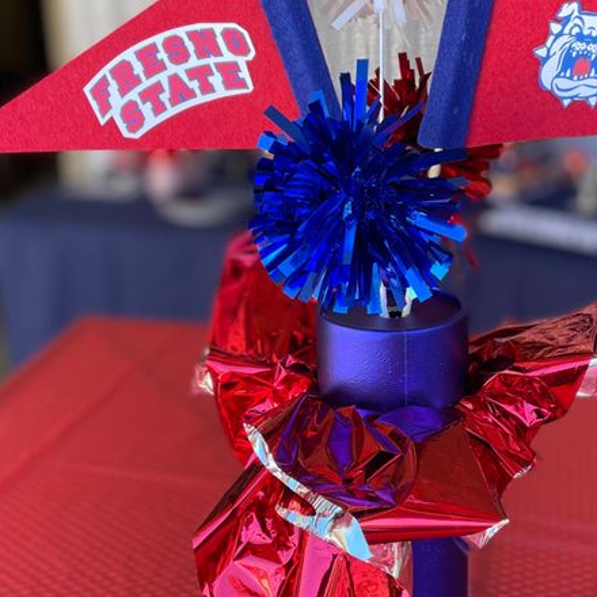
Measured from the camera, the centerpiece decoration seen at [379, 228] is 68.3 centimeters away.
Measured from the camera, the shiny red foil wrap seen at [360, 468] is 70.3 centimeters away.
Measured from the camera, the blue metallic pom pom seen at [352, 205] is 67.7 centimeters away.
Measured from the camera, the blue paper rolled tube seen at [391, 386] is 74.2 centimeters away.
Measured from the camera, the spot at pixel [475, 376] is 79.3 centimeters away.
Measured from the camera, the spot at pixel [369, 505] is 68.5 centimeters away.
